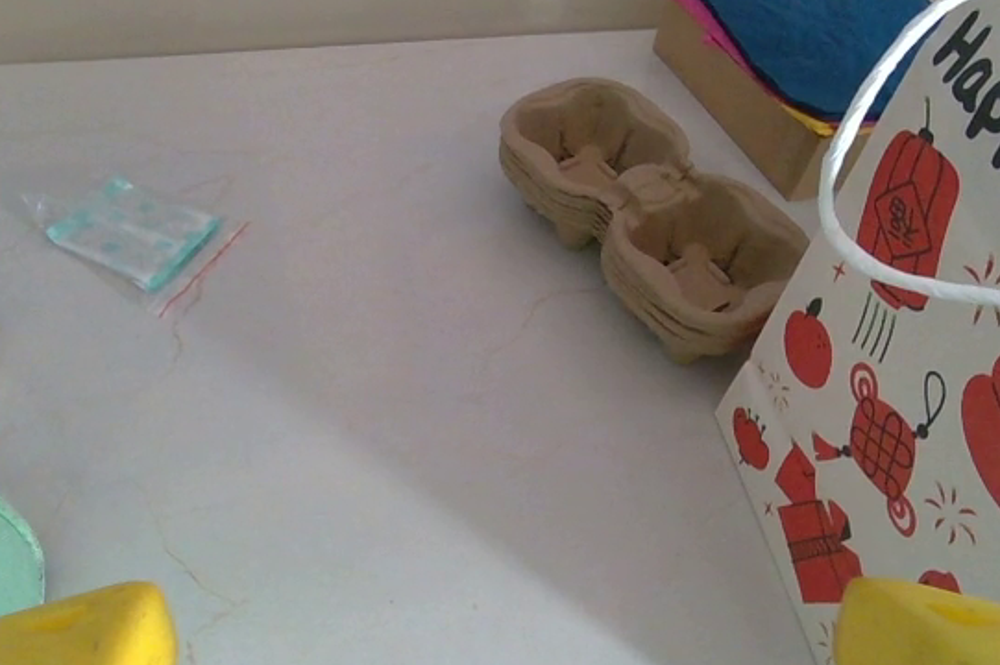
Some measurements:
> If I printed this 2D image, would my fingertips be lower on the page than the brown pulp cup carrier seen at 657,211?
Yes.
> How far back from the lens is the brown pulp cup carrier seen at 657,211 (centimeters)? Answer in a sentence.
Along the camera's viewing axis, the brown pulp cup carrier seen at 657,211 is 42.2 centimetres out.
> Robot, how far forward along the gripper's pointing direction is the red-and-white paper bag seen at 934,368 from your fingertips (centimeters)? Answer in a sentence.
In the gripper's forward direction, the gap from the tips to the red-and-white paper bag seen at 934,368 measures 14.5 centimetres.
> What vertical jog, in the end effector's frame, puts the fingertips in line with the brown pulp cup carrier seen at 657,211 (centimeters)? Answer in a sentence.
In the tool frame, the vertical correction needed to align with the brown pulp cup carrier seen at 657,211 is 3.9 centimetres down.
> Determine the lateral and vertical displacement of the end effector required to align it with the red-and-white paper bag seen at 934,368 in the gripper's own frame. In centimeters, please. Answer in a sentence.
To line the gripper up with the red-and-white paper bag seen at 934,368 in its own frame, it should move 14.5 centimetres right and 3.8 centimetres down.
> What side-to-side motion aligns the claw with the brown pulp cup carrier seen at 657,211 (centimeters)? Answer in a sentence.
The horizontal offset in the image from the tool tip to the brown pulp cup carrier seen at 657,211 is 9.2 centimetres right.
